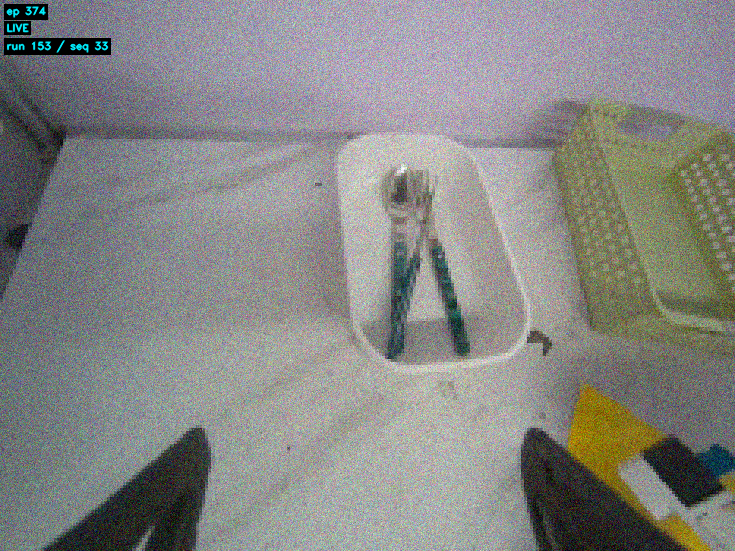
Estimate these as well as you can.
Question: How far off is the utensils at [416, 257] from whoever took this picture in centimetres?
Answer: 33.9

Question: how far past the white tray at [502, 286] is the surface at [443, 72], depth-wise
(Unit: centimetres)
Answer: 7.7

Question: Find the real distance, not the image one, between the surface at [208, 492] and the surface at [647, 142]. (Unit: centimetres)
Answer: 65.5

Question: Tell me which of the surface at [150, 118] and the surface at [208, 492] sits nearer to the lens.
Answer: surface at [208, 492]

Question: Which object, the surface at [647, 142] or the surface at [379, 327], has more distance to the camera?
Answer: surface at [647, 142]

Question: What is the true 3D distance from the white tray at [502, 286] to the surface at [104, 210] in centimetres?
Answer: 43.1

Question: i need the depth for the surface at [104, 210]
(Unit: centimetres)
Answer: 33.6

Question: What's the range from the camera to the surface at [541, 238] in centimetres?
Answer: 40.0

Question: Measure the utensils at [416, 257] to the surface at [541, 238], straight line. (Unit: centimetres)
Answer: 18.4

